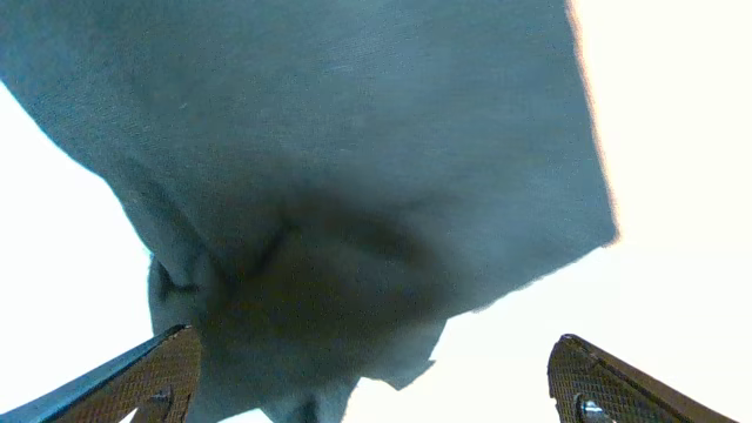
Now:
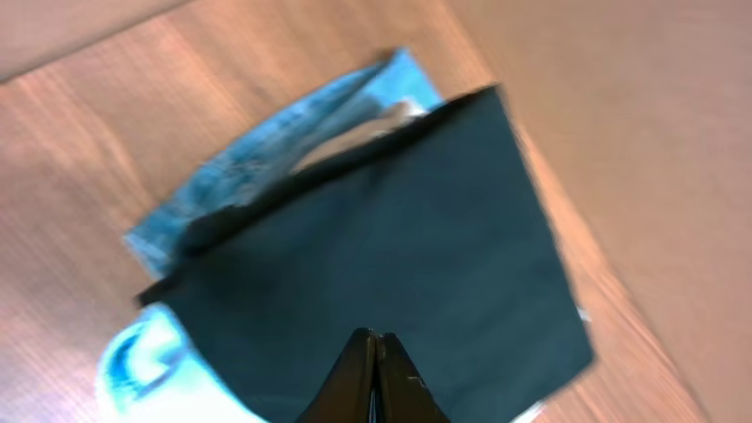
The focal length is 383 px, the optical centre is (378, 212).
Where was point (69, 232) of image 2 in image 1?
out of view
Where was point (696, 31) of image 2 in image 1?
out of view
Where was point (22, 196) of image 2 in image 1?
out of view
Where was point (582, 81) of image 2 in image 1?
out of view
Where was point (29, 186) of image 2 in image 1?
out of view
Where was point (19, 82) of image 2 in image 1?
out of view
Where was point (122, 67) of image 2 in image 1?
out of view
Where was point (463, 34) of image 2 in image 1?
out of view
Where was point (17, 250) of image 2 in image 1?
out of view
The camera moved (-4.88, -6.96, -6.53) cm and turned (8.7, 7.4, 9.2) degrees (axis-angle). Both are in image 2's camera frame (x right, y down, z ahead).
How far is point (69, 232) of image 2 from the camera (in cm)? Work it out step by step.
Same point in image 1: out of view, so can't triangulate
Depth by eye ≈ 27.5 cm
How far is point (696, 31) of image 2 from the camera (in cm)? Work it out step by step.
Same point in image 1: out of view, so can't triangulate
Depth by eye ≈ 30.3 cm
